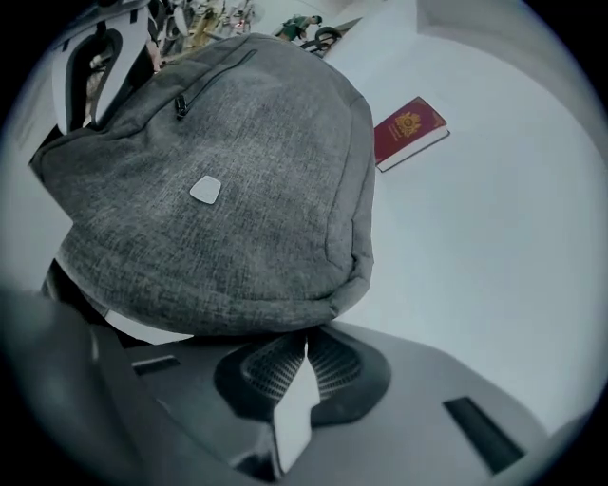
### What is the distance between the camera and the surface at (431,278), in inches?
Around 9.3 in.

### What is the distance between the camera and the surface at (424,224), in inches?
Around 10.6 in.

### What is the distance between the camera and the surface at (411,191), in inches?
Around 11.8 in.

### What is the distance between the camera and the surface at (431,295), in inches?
Around 9.0 in.

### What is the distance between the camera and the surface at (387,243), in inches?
Around 12.3 in.

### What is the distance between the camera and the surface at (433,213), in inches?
Around 9.9 in.

